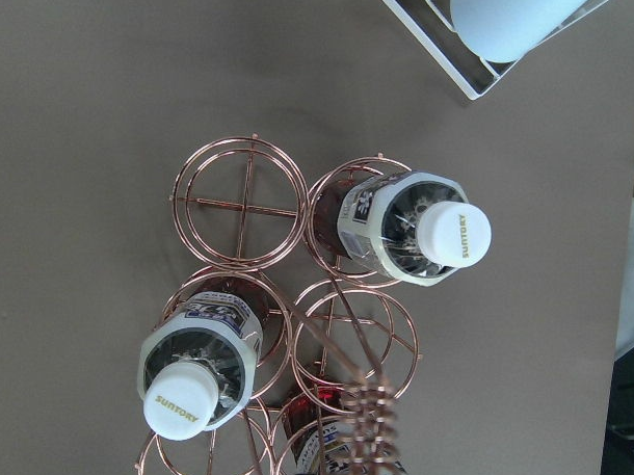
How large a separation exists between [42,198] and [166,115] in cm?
12.2

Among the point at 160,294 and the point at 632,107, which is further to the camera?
the point at 632,107

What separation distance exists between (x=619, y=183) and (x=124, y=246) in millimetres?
459

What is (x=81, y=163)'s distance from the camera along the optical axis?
15.68 inches

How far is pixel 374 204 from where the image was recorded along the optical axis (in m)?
0.26

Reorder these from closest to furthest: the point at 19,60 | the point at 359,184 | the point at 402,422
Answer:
the point at 359,184 < the point at 19,60 < the point at 402,422

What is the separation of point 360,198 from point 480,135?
0.21m

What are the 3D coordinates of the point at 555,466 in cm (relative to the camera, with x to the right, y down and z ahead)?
(23.0, 22.1, 46.5)

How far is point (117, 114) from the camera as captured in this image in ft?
1.32

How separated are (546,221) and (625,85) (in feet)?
0.50

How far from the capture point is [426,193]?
24.6cm

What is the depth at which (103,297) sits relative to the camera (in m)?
0.40

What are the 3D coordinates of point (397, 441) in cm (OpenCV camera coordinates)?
(7.4, 18.7, 44.3)

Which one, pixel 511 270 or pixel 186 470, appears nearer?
pixel 186 470

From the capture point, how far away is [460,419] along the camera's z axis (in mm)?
451

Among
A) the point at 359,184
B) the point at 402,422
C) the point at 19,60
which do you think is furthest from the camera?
the point at 402,422

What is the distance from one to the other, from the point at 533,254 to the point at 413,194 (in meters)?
0.26

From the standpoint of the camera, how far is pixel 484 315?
45.1 centimetres

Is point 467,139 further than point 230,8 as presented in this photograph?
Yes

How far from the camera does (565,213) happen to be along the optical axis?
0.46 meters

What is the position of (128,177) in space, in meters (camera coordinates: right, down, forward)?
(-0.158, -0.050, 0.404)

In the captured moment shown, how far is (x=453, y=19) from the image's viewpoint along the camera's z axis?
1.154 ft

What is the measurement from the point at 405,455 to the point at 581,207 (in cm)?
28.5
